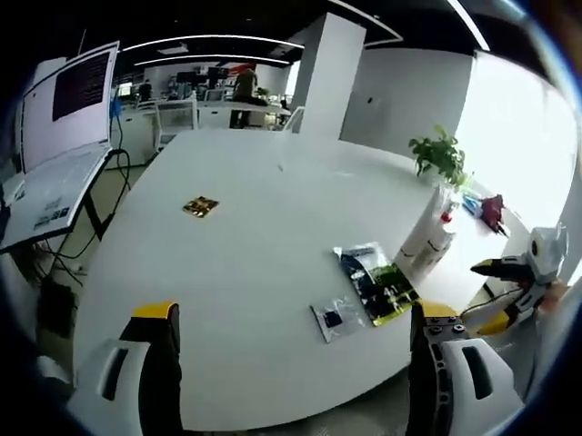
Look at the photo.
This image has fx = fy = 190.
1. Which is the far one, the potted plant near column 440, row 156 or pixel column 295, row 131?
That would be pixel column 295, row 131.
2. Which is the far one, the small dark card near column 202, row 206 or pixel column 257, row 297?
That would be the small dark card near column 202, row 206.
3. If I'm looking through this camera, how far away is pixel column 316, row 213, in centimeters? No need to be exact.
Close to 43 cm.
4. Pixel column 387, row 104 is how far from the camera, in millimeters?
The camera is 2552 mm from pixel column 387, row 104.
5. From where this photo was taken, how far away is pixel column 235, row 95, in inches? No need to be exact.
Approximately 131 in.
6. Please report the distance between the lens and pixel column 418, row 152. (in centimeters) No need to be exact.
Approximately 91 cm.
